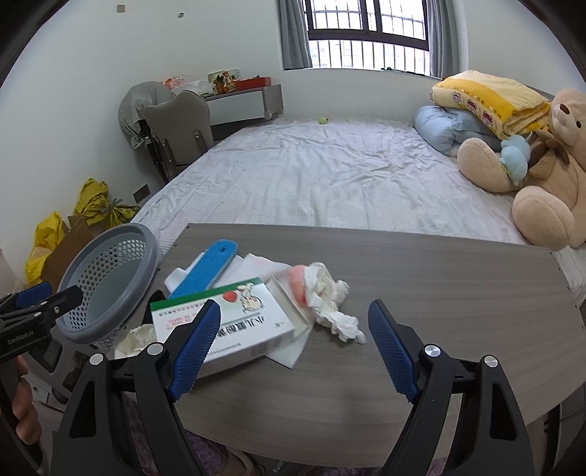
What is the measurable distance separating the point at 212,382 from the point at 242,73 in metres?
1.936

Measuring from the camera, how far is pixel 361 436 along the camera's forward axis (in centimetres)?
14.2

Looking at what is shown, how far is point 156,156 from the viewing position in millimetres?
1275

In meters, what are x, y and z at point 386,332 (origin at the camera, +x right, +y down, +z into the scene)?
(0.043, 0.038, 0.093)

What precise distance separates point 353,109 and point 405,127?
0.437 m

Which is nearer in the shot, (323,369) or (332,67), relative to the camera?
(323,369)

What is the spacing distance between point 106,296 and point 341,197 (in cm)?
65.5

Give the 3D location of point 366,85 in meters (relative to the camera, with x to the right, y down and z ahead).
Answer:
(0.537, -1.213, 1.275)

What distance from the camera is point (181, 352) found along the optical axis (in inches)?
2.86

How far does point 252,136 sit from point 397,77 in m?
1.192

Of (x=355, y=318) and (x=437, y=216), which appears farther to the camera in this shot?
(x=437, y=216)

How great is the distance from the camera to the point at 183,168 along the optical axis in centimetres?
130.1

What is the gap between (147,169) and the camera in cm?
143.7

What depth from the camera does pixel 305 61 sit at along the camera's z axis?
1.344 metres

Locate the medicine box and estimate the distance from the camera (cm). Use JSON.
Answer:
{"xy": [234, 319], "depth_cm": 19.5}

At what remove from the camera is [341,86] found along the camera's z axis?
1.323 metres

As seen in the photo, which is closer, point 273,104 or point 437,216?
point 437,216

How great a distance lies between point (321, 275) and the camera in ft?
0.747
